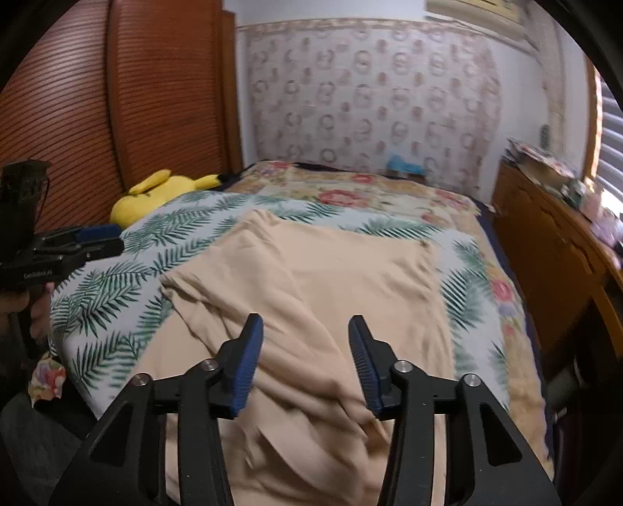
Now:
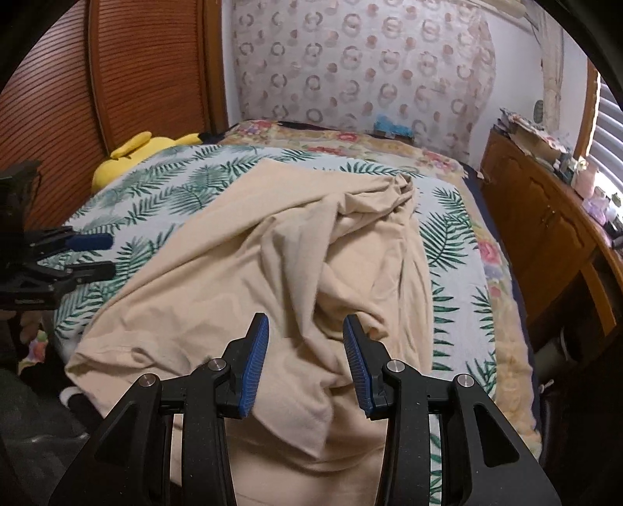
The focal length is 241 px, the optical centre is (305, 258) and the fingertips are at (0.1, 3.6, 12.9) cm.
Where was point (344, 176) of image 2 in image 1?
[373, 240]
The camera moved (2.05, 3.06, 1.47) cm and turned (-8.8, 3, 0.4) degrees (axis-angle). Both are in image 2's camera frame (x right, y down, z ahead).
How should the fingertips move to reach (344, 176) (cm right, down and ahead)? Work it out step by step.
In image 1: (373, 240)
Lens distortion: too large to triangulate
Estimated depth ≈ 33.1 cm
Right of the camera ≈ 5.7 cm
Down from the camera ≈ -11.8 cm
From the fingertips = (right, down, depth) - fingertips = (5.7, -11.8, 33.1) - (0.1, 3.6, 12.9) = (5.6, -15.4, 20.2) cm
Is that point where the fingertips would close? no
